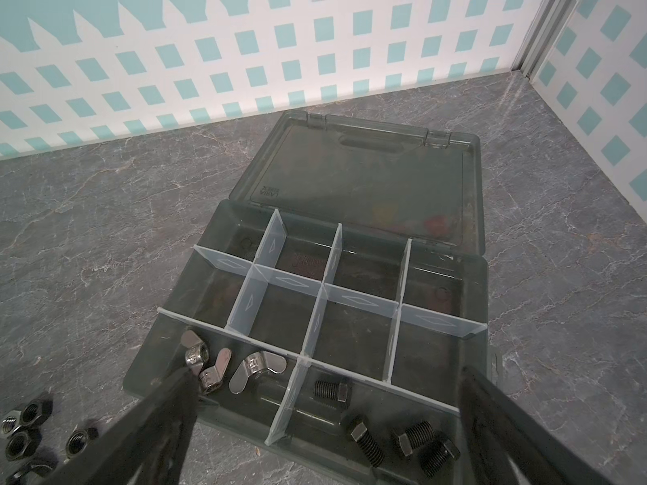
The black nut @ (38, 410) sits 35 cm from the gripper's fingertips.
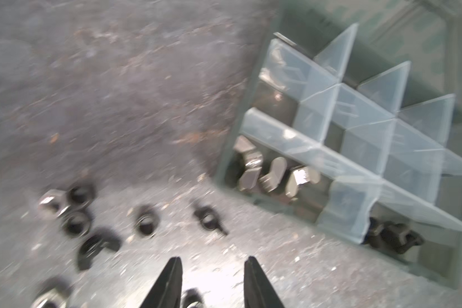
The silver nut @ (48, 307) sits 17 cm from the gripper's fingertips.
